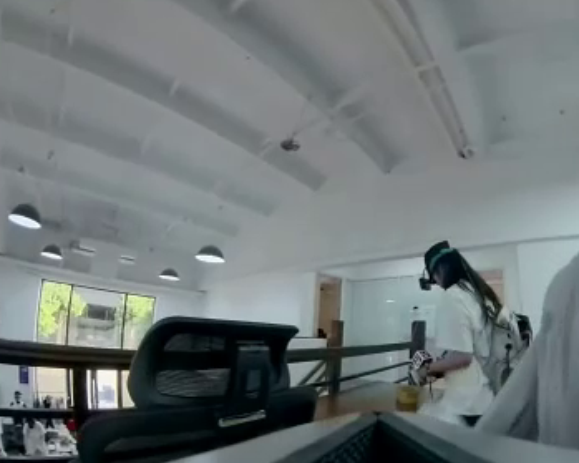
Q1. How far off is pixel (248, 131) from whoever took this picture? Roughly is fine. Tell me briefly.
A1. The depth is 3.9 metres.

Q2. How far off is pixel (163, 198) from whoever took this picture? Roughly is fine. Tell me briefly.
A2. The depth is 5.5 metres.

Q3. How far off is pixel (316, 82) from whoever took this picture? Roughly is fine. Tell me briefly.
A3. The depth is 2.8 metres.

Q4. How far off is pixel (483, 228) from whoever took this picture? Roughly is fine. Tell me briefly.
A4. The depth is 2.4 metres.

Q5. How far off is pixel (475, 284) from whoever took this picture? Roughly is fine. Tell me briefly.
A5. The depth is 0.9 metres.

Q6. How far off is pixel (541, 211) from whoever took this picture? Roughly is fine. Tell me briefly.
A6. The depth is 2.0 metres.

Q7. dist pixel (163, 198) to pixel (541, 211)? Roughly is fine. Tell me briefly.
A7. ~6.5 metres

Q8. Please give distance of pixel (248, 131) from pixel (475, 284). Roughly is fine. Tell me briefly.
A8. ~3.8 metres

